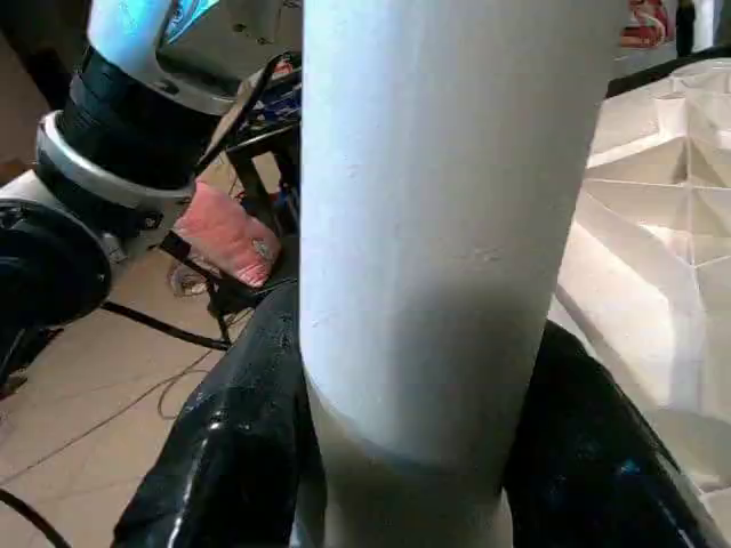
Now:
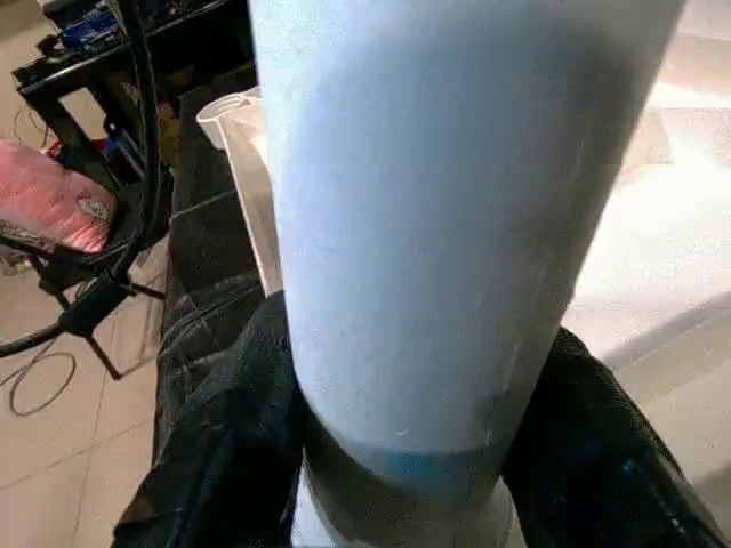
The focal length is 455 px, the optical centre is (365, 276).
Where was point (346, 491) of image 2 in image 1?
on the gripper
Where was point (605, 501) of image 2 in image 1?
on the gripper
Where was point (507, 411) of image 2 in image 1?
on the gripper
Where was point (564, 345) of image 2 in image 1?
on the gripper
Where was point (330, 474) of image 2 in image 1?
on the gripper
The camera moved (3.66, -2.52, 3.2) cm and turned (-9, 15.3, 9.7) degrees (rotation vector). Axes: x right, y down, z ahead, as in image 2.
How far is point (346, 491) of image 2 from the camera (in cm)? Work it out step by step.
Same point in image 1: it moves with the camera, so can't triangulate
Depth ≈ 7.5 cm
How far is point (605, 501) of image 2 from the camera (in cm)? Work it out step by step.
Same point in image 1: it moves with the camera, so can't triangulate
Depth ≈ 5.7 cm
